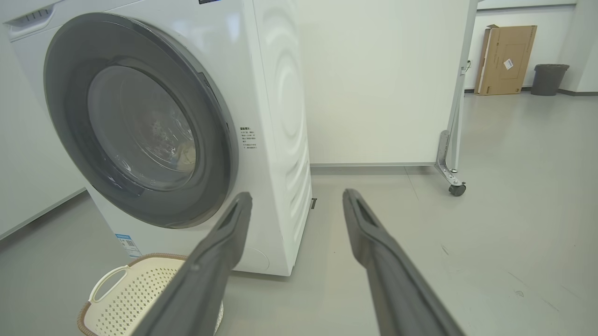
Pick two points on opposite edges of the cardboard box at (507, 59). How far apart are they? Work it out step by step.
Actual size ≈ 51.2 cm
Edge pixels: (480, 55), (527, 63)
Apparent size = √((527 - 480)² + (63 - 55)²) = 48 px
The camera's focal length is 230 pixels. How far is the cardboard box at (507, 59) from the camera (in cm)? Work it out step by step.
Distance = focal length × actual size / apparent size = 230 × 51.2 / 48 = 245.3 cm
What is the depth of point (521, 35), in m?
2.232
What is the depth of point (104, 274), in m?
0.785
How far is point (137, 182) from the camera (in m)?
0.614
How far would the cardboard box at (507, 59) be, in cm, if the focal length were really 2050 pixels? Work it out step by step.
Distance = focal length × actual size / apparent size = 2050 × 51.2 / 48 = 2186.7 cm
